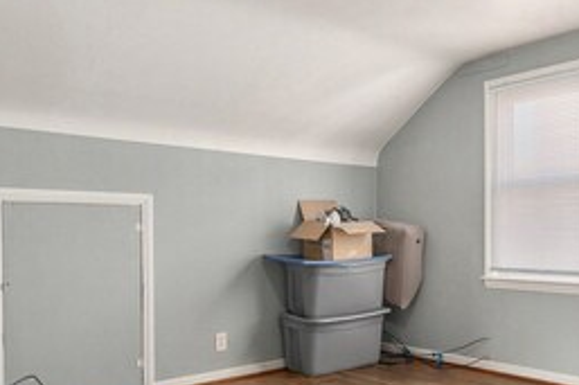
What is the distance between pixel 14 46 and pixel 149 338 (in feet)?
6.27

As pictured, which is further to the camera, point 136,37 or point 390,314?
point 390,314

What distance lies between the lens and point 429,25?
380 centimetres

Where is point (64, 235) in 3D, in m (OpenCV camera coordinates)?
(-1.31, 0.28, 3.96)

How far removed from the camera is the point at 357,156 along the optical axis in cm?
526

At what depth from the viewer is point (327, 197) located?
16.6 ft

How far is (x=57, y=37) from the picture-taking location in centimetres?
351

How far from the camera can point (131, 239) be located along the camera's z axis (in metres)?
4.17

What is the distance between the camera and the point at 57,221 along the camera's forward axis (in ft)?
13.0

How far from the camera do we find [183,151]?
14.5 feet

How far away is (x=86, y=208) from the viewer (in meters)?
4.05

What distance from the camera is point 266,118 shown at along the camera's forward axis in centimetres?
451

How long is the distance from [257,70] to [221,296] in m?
1.65

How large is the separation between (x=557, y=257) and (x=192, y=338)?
2.65m

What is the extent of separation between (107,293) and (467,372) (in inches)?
102

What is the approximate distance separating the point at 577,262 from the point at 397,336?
1825 mm

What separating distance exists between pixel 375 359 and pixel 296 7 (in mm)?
2734

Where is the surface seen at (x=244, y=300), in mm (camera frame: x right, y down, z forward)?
(-293, 837, 4590)

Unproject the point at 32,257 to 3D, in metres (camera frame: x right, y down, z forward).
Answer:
(-1.45, 0.41, 3.86)
